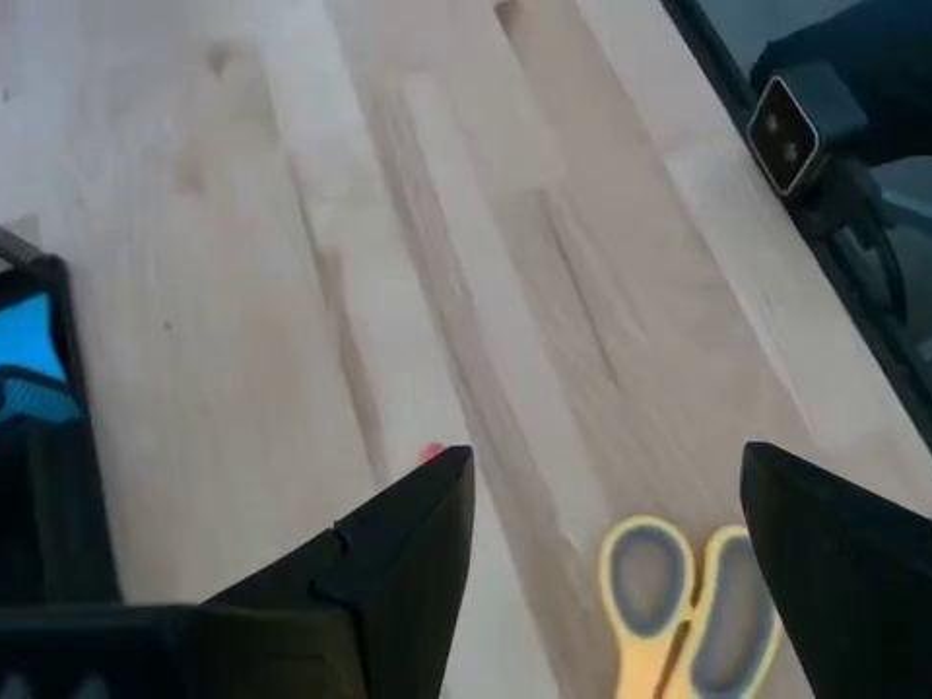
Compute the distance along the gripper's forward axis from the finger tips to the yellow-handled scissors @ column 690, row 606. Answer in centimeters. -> around 10.7 centimeters
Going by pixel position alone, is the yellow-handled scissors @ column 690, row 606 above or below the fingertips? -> below
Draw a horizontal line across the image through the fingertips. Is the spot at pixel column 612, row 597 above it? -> no
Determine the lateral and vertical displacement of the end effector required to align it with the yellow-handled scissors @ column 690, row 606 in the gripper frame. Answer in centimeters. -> 4.8 centimeters right, 12.6 centimeters down
